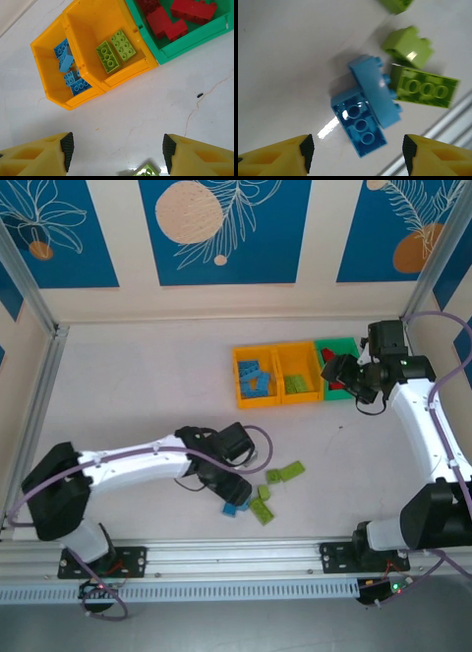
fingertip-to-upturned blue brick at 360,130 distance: 4.3 centimeters
